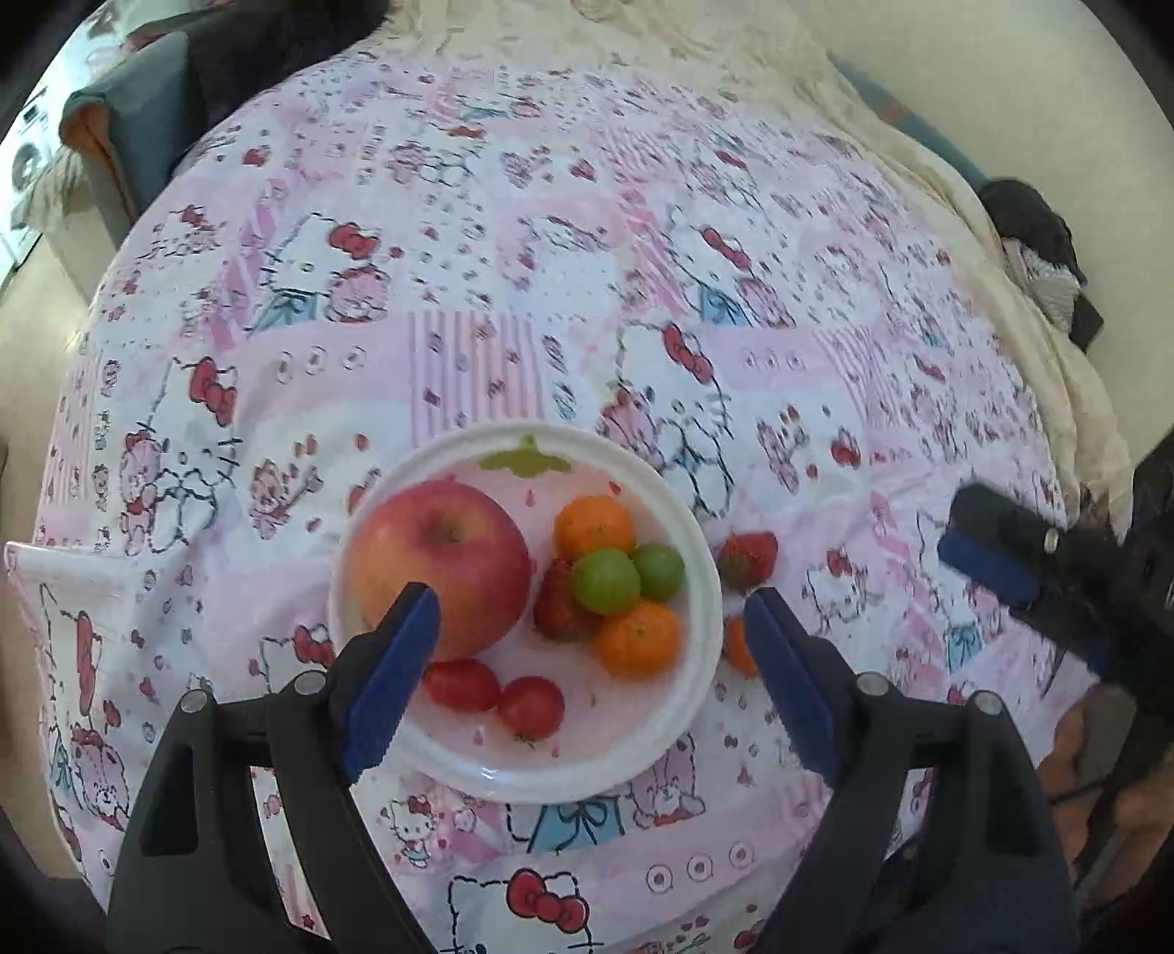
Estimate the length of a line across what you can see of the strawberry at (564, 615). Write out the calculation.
Physical size ≈ 3.6 cm
Edge pixels: (543, 576), (578, 641)
Size in pixels = √((578 - 543)² + (641 - 576)²) = 74 px
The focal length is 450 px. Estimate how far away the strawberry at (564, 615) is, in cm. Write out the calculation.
Depth = focal length × physical size / size in pixels = 450 × 3.6 / 74 = 21.9 cm
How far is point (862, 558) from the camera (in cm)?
27.6
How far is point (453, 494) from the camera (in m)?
0.181
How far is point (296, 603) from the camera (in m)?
0.179
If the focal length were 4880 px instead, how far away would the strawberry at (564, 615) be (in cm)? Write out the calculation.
Depth = focal length × physical size / size in pixels = 4880 × 3.6 / 74 = 237.4 cm
